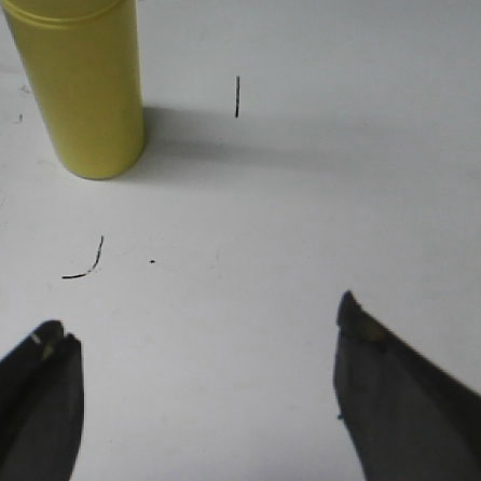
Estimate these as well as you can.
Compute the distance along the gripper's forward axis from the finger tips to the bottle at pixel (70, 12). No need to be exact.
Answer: About 0.15 m.
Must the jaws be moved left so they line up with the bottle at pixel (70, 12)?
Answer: Yes.
